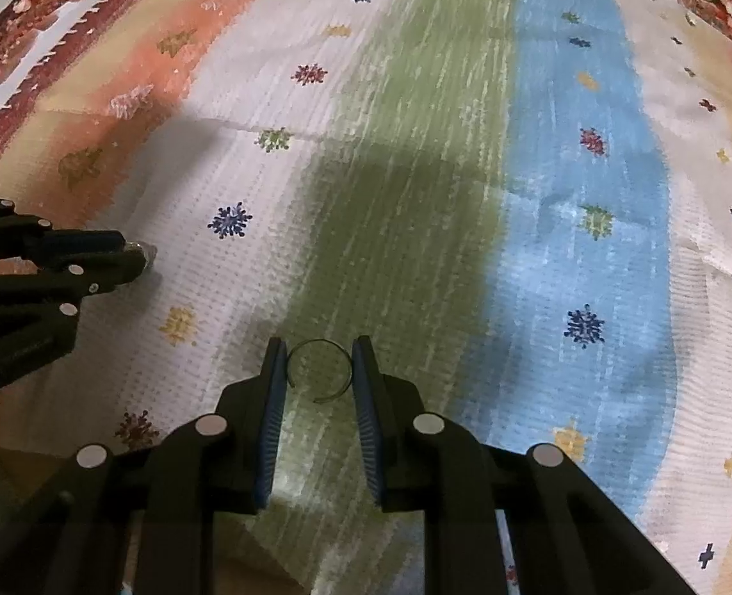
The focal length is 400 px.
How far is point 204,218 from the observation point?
0.194 m

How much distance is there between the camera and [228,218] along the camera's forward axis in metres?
0.195

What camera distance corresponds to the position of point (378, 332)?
0.176m

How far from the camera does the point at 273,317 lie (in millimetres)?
177

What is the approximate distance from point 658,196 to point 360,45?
228mm

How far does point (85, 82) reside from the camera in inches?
9.41

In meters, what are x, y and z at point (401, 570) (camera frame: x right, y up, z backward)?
(0.019, -0.120, -0.141)

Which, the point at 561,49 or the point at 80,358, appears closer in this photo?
the point at 80,358

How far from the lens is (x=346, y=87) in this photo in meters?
0.223

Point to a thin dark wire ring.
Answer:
(320, 370)

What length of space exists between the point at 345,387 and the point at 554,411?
0.097 m

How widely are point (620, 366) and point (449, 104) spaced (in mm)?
179

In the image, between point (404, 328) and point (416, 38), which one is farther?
point (416, 38)

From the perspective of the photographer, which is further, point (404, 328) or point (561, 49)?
point (561, 49)

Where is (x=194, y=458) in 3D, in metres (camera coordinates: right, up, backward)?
(-0.033, -0.033, -0.068)

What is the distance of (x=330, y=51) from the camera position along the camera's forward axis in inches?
9.25

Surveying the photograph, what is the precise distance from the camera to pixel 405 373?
0.557 ft

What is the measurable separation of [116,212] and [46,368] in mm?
102
